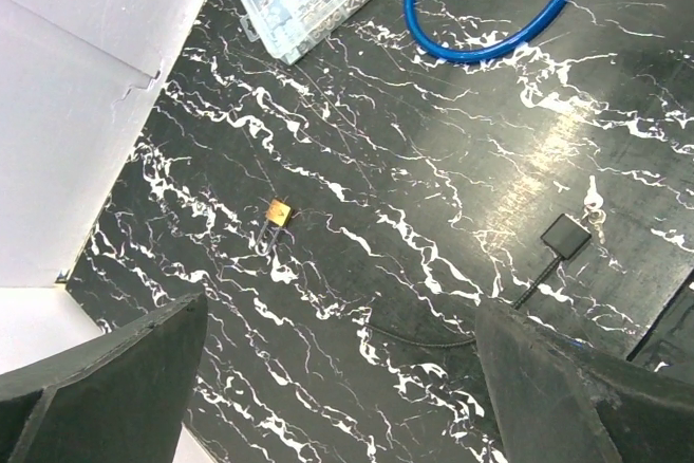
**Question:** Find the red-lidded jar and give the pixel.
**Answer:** Not in the image

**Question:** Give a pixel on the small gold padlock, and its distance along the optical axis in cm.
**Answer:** (275, 213), 57.6 cm

